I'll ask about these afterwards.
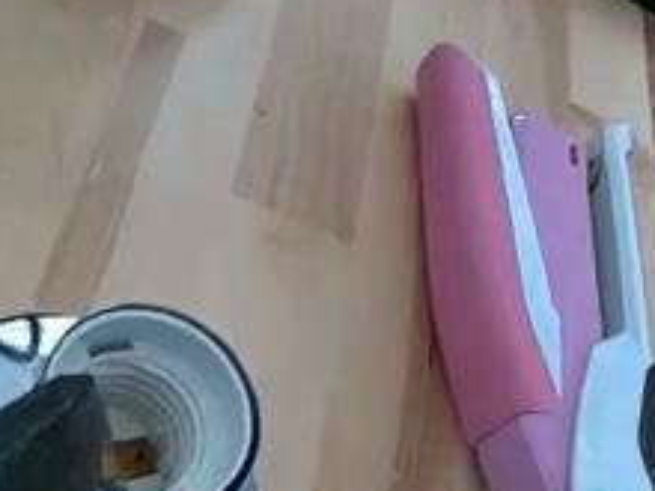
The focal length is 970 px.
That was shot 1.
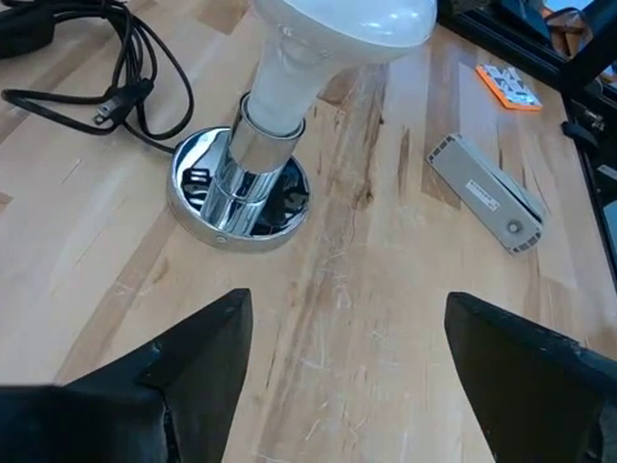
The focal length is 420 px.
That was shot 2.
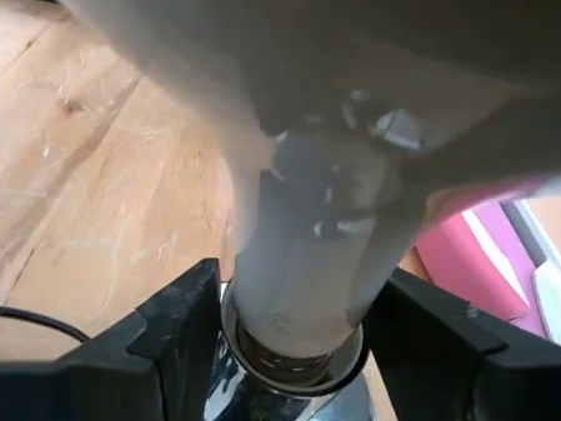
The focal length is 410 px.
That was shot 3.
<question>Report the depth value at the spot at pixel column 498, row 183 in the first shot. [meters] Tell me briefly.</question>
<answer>About 0.313 m.</answer>
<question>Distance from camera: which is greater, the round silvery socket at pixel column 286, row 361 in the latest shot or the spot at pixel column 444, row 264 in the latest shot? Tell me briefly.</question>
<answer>The spot at pixel column 444, row 264 in the latest shot is further.</answer>
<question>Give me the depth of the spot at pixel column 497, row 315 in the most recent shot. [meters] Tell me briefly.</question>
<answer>Looks like 0.195 m.</answer>
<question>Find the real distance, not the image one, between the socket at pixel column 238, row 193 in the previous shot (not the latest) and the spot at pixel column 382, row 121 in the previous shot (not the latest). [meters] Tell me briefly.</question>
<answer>Around 0.207 m.</answer>
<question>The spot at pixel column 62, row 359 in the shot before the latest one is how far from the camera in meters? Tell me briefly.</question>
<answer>It's 0.197 m away.</answer>
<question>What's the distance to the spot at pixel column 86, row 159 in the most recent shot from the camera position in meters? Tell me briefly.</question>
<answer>Approximately 0.233 m.</answer>
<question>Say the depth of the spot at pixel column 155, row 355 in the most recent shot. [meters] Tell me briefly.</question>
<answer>0.059 m.</answer>
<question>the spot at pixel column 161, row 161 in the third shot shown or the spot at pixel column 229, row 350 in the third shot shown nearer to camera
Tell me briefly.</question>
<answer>The spot at pixel column 229, row 350 in the third shot shown.</answer>
